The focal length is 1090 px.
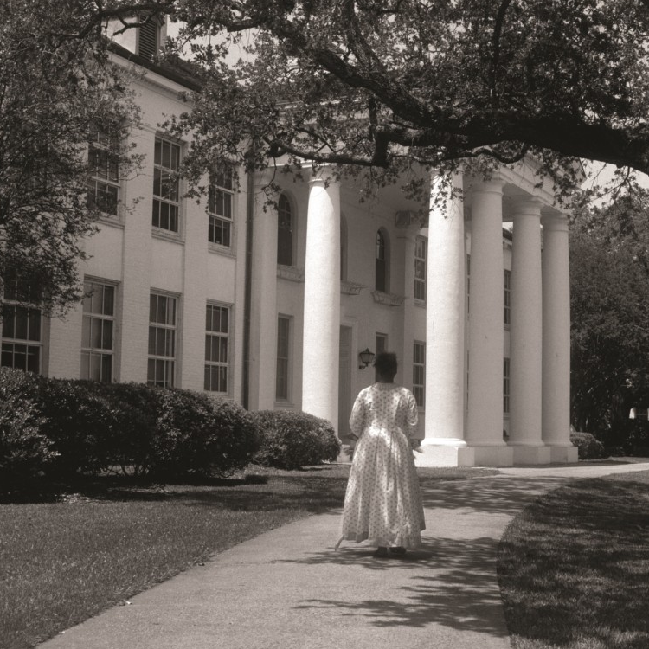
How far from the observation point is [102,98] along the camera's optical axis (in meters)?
15.9

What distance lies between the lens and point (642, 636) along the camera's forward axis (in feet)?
20.8

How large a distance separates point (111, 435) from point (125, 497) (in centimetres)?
135

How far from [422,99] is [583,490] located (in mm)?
8669

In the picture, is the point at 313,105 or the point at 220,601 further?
the point at 313,105

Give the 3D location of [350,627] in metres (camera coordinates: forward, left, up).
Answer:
(6.34, -0.15, -1.77)

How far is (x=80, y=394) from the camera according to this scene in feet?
49.7

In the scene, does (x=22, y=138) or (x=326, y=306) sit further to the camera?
(x=326, y=306)

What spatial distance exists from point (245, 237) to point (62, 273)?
33.5 feet

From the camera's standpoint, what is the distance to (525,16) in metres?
12.9

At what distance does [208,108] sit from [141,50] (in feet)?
36.3

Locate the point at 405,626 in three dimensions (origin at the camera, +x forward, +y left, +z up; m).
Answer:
(6.45, -0.48, -1.79)

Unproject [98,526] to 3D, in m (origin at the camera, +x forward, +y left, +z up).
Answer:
(10.90, 2.25, -2.01)

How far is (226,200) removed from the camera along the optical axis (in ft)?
84.5

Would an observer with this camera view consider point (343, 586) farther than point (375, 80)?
No

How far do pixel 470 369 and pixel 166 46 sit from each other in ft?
49.3

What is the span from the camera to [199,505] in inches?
521

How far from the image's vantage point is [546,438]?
3144 cm

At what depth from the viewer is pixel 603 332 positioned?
38.9 metres

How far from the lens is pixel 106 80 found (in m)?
16.3

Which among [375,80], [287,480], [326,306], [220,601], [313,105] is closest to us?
[220,601]

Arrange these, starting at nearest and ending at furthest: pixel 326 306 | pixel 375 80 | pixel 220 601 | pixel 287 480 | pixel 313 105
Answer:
pixel 220 601, pixel 375 80, pixel 313 105, pixel 287 480, pixel 326 306

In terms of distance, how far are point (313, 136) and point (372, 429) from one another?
5.86 metres
